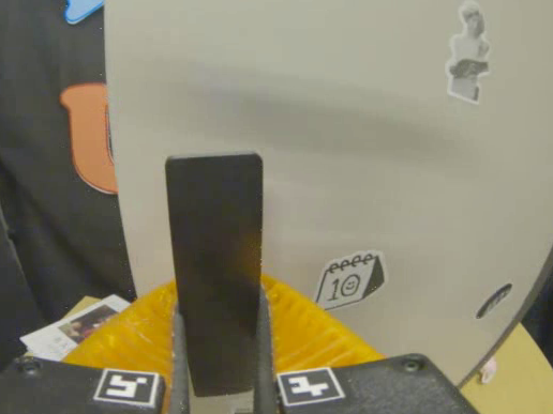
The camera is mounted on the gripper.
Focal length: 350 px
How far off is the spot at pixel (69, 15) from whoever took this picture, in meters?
0.595 meters
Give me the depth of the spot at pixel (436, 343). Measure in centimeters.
25.0 centimeters
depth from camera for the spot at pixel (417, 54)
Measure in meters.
0.151 meters
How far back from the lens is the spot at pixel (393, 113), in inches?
6.3 inches
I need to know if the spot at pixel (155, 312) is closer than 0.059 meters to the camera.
nope
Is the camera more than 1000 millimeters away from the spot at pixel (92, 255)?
nope
